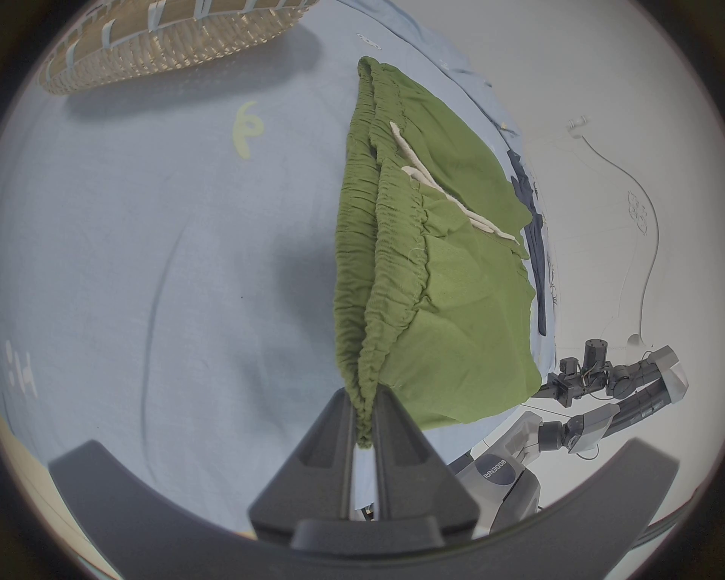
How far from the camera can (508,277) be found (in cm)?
22.8

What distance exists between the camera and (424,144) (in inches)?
5.94

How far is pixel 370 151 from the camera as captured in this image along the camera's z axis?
12.8 centimetres

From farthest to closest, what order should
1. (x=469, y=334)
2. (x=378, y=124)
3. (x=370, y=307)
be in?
(x=378, y=124) → (x=469, y=334) → (x=370, y=307)

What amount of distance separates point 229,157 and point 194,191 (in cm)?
3.0

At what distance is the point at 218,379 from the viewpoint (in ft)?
0.261

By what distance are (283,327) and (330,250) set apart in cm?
5.6

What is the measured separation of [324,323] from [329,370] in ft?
0.095

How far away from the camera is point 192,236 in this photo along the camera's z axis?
0.259 feet

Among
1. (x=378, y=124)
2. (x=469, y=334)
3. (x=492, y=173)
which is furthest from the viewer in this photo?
(x=492, y=173)

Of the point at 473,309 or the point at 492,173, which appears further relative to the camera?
the point at 492,173

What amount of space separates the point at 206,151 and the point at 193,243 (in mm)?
59

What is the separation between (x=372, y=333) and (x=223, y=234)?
0.091 metres

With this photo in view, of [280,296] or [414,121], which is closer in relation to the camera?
[280,296]

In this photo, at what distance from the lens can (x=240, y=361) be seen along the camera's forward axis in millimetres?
87

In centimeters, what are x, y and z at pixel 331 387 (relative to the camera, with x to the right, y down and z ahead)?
(-1.9, 6.0, 11.2)

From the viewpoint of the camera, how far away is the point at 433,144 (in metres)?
0.154

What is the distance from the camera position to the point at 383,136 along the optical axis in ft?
0.427

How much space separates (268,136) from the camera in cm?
10.3

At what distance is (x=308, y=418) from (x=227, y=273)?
0.094 m

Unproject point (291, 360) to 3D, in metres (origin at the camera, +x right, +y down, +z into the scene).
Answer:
(-0.039, 0.039, 0.102)

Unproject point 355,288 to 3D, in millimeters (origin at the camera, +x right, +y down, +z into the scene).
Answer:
(-3, -1, 95)
